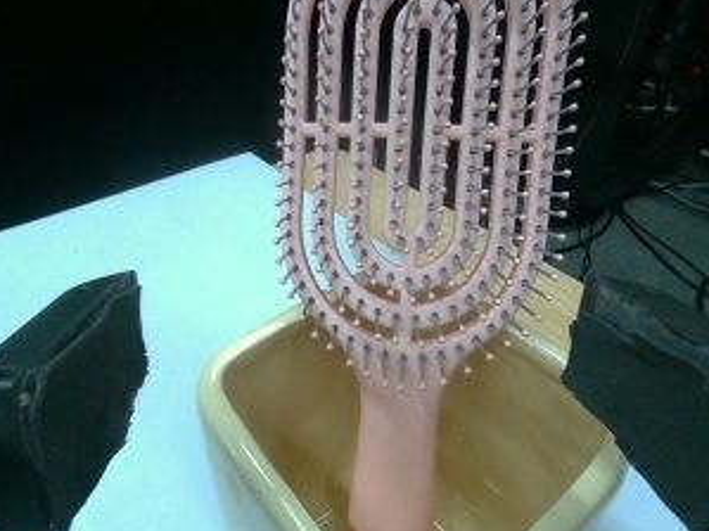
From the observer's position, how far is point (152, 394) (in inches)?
9.99

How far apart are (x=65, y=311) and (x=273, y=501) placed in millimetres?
57

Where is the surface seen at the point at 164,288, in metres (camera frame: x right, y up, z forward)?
(-0.122, -0.015, 0.321)

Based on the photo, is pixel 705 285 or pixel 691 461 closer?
pixel 691 461

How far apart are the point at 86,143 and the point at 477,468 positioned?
2.317 feet

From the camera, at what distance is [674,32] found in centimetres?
155.5

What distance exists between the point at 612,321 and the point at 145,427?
0.722ft

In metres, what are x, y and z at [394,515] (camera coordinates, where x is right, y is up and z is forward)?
(0.010, -0.064, 0.133)

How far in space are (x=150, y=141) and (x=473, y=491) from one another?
0.700 m

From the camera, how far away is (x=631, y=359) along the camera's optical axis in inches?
3.18

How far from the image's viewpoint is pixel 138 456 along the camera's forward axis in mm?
226

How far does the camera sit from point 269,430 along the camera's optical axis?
154 mm

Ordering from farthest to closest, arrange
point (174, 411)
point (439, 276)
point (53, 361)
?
1. point (174, 411)
2. point (439, 276)
3. point (53, 361)

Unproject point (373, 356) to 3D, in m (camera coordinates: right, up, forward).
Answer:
(0.004, -0.022, 0.125)

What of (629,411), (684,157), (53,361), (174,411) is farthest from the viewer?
(684,157)

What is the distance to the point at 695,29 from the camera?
1.588 meters

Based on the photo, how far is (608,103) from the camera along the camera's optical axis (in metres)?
1.329

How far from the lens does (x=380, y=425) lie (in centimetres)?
13.0

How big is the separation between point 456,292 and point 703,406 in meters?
0.058

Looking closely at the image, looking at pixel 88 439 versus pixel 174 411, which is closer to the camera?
pixel 88 439

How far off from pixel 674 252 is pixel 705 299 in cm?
18.7

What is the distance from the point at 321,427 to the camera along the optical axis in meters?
0.173

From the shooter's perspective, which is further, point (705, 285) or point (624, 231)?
point (624, 231)
